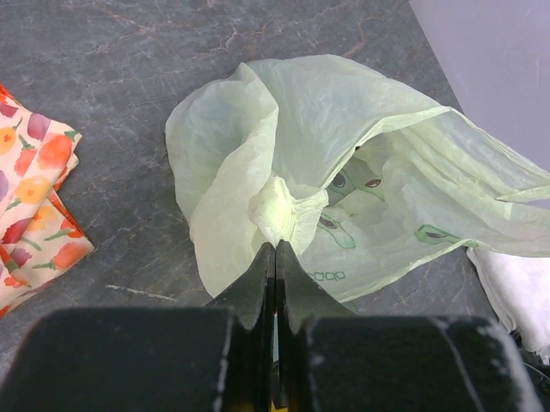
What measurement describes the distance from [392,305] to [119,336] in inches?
19.77

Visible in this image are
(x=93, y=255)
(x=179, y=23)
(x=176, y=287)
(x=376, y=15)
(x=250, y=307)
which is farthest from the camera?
(x=376, y=15)

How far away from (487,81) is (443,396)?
856 millimetres

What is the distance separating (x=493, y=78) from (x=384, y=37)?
25.6 cm

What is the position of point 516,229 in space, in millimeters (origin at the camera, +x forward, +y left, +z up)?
(277, -197, -18)

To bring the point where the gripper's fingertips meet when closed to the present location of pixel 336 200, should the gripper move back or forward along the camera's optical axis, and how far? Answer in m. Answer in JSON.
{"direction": "forward", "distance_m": 0.217}

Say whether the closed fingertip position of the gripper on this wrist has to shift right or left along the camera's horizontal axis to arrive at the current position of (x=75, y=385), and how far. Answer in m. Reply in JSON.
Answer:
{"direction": "left", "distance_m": 0.017}

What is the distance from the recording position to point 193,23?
446 millimetres

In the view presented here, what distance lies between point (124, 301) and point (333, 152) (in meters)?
0.243

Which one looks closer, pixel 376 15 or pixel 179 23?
pixel 179 23

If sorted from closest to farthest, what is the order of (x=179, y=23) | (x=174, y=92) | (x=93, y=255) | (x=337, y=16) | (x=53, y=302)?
(x=53, y=302)
(x=93, y=255)
(x=174, y=92)
(x=179, y=23)
(x=337, y=16)

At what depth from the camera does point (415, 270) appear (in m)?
0.525

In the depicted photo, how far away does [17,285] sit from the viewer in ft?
0.789

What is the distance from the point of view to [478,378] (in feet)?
0.099

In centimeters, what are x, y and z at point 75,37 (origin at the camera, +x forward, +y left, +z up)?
(36.6, 22.5, 18.7)

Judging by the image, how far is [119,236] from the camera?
0.335 m

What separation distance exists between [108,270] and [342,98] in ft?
0.902

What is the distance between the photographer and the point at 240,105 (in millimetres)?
330

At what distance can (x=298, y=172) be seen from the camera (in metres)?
0.297

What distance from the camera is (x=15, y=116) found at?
0.961ft

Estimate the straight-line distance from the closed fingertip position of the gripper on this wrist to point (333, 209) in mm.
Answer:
203

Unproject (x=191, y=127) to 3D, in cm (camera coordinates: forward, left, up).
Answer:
(34.7, 9.2, 8.3)

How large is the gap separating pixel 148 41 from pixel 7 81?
0.156 meters

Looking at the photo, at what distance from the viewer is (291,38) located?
529mm

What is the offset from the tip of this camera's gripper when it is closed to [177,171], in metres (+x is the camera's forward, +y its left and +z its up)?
(0.195, 0.103, 0.056)

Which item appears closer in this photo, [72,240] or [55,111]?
[72,240]

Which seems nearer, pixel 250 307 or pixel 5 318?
pixel 250 307
